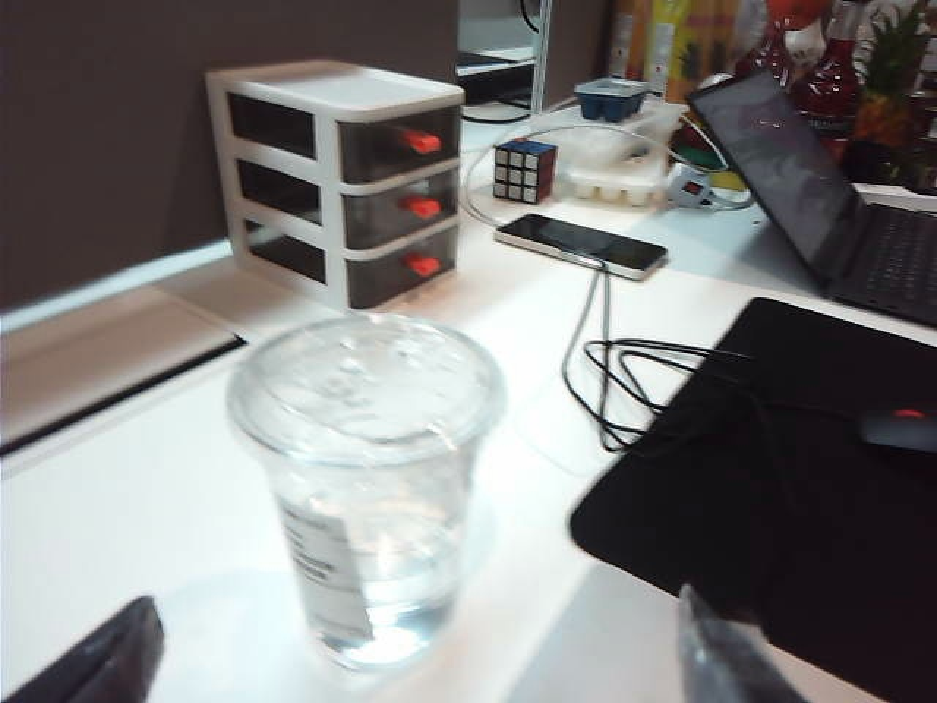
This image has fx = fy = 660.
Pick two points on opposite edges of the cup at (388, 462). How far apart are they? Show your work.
True size ~ 13.6 cm
Opposite edges: (334, 318), (448, 618)
Size in pixels = sqrt((448 - 334)**2 + (618 - 318)**2) = 321 px
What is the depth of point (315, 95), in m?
0.468
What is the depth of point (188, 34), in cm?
48.6
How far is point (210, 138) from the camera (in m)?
0.533
